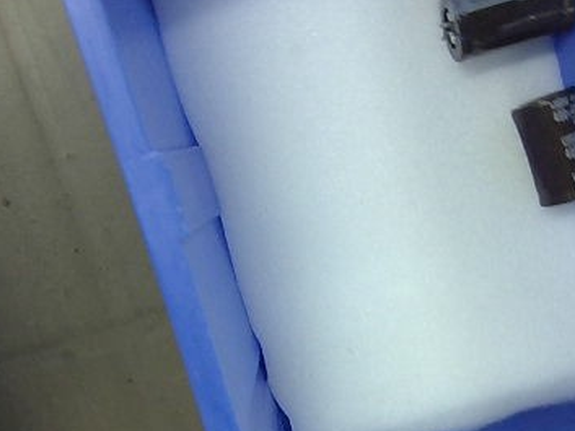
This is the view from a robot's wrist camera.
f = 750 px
1. Distance of the surface at column 106, row 75 from the lens, in centimeters? A rough figure will do. Digits only.
25
2. If I'm looking through this camera, how far away is the surface at column 225, row 64, in centimeters? A rough figure will do. Digits only.
35
3. Camera-wise, the surface at column 122, row 246 or the surface at column 199, row 348, which is closer?
surface at column 199, row 348
4. What distance is the surface at column 173, row 108 from the camera at, in centimeters? A rough figure will do. Digits only.
33
5. Distance of the surface at column 316, row 267 from camera < 20 cm?
no
6. How far away does the surface at column 346, row 280 sit from the point where this was shot, in centimeters? A rough figure will do. Digits only.
37
7. Distance of the surface at column 122, row 246 relative to the surface at column 225, row 64, in centimeters? A rough figure will do. Digits only.
11
